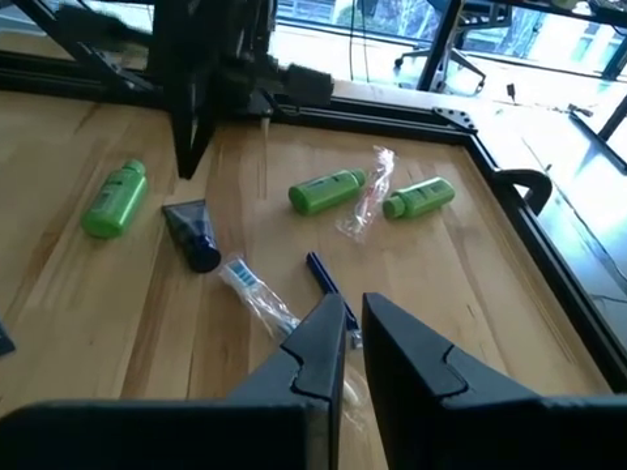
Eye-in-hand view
<question>I'd like to know the width of the dark navy tube. Report lengths in cm. Format: JSON</question>
<answer>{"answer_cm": 3.7}</answer>
<question>Looking at this photo, what's the depth of the green bottle? Report lengths in cm. Format: JSON</question>
<answer>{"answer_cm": 40.2}</answer>
